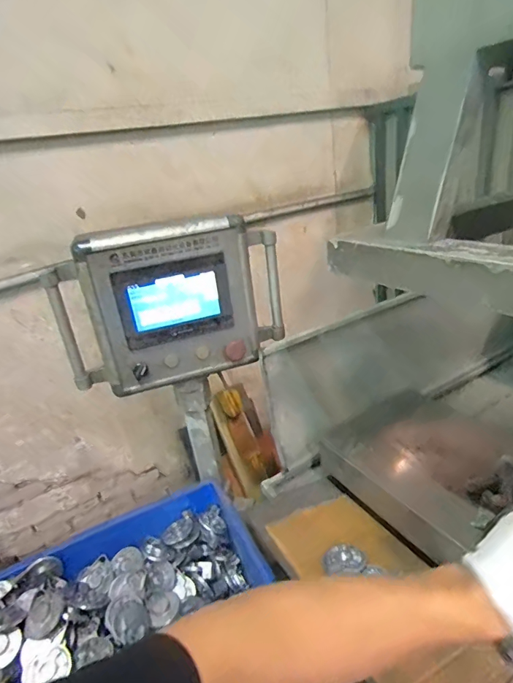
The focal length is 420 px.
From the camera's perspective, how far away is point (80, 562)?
0.794 meters

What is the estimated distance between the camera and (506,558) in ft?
1.076

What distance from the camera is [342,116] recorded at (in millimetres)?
1716

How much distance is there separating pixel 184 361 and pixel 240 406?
88.3 centimetres

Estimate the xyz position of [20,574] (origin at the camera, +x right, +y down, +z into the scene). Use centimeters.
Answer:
(-41.5, 41.1, 73.8)

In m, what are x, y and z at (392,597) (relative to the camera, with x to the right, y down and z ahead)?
(0.108, 0.204, 0.332)

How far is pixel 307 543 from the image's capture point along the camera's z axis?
26.50 inches

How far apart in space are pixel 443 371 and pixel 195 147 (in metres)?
1.108

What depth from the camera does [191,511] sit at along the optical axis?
0.868 meters

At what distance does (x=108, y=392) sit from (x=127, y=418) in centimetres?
14.3

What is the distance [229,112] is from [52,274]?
112.8 cm

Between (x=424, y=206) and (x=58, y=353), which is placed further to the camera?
(x=58, y=353)

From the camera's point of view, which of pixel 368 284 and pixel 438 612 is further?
pixel 368 284

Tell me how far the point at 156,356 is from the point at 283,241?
1.039 meters

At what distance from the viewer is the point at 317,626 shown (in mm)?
325

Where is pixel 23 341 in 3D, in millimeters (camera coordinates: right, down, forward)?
(-717, 1, 1285)

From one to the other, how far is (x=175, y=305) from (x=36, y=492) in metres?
1.156

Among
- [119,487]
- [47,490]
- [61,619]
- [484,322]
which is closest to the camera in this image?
[61,619]

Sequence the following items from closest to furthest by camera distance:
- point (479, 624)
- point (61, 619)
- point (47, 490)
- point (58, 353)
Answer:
point (479, 624) → point (61, 619) → point (58, 353) → point (47, 490)

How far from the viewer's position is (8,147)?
1.044 metres

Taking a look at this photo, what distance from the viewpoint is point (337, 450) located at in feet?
2.413

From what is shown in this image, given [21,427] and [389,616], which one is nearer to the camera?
[389,616]

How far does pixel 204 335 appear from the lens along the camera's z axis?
31.08 inches
